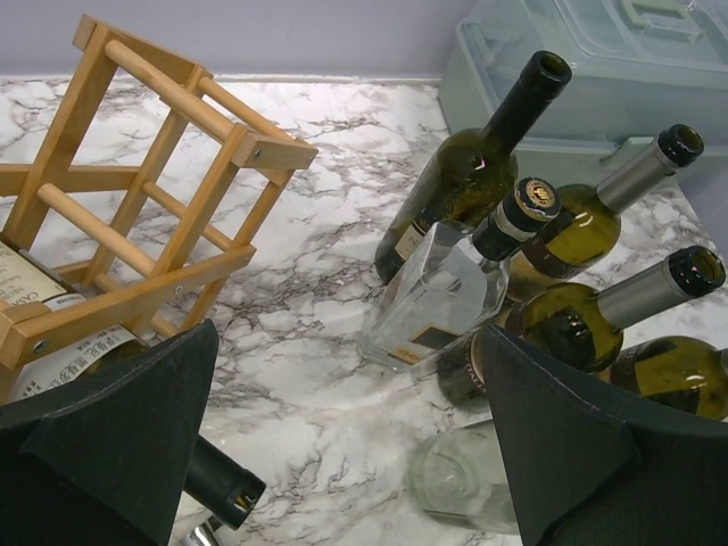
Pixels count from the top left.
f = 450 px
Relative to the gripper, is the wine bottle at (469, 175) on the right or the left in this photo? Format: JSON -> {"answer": "right"}
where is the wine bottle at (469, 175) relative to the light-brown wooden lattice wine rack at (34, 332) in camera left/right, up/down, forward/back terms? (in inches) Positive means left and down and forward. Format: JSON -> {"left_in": -8.8, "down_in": -4.1, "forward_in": 6.5}
